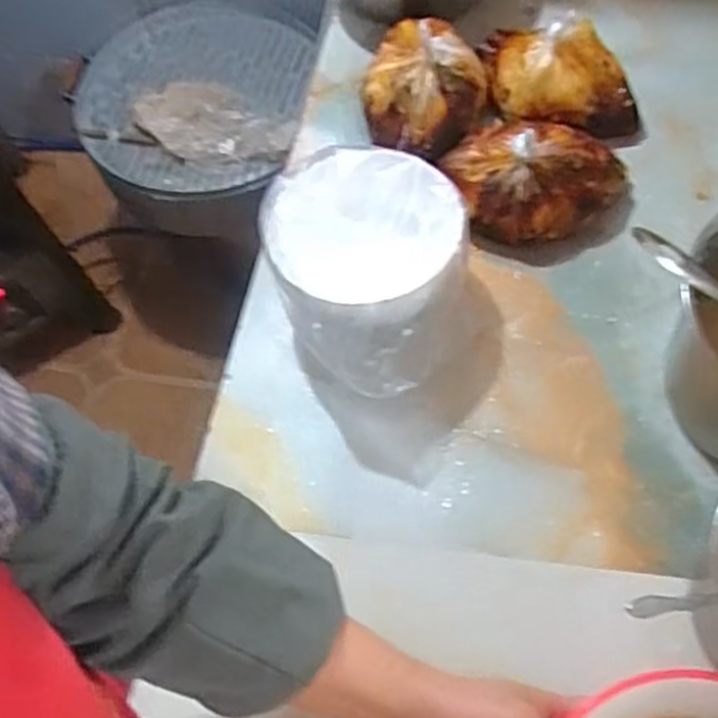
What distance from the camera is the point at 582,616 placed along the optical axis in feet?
1.776

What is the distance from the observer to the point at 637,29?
846mm

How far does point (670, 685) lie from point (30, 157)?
2047 millimetres

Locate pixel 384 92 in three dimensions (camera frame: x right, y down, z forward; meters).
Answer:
(0.028, -0.255, 0.766)

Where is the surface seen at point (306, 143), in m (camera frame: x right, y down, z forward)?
(-0.049, -0.219, 0.823)

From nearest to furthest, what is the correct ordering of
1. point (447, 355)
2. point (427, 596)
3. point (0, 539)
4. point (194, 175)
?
point (0, 539), point (427, 596), point (447, 355), point (194, 175)

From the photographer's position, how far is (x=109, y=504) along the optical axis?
1.253ft

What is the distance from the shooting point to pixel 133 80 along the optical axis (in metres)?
1.458

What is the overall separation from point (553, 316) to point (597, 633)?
10.69 inches

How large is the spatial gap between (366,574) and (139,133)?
107.0 cm

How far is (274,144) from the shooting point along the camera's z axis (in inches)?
52.52

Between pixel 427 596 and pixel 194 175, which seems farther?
pixel 194 175

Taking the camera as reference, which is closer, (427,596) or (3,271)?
(427,596)

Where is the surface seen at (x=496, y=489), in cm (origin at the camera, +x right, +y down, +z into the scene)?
(10.9, 10.3, 58.8)

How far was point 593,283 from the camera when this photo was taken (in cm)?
67.3

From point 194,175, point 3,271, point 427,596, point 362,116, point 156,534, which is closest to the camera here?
point 156,534

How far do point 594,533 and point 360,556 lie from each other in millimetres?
179

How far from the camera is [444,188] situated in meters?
0.635

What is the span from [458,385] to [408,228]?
13.3 cm

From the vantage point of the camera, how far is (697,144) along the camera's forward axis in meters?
0.744

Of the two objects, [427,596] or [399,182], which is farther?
[399,182]

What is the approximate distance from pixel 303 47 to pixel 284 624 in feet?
4.290

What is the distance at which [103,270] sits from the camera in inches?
72.29
